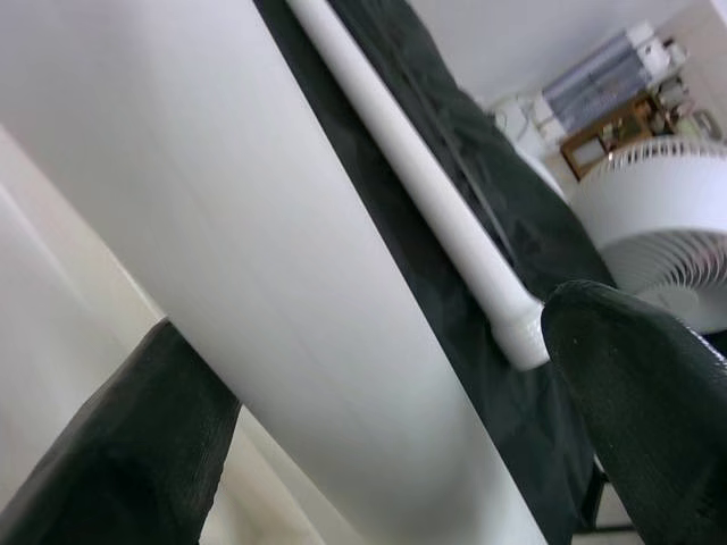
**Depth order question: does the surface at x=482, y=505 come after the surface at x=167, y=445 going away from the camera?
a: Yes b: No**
a

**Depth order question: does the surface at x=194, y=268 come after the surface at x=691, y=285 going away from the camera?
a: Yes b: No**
b

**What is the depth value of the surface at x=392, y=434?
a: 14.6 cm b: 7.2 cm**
b

